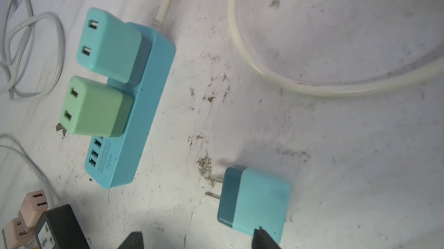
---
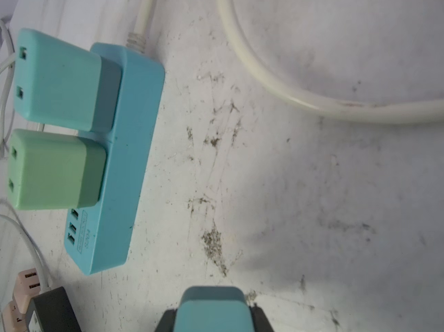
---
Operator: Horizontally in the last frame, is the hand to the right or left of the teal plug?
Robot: Right.
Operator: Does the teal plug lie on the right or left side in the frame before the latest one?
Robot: Left.
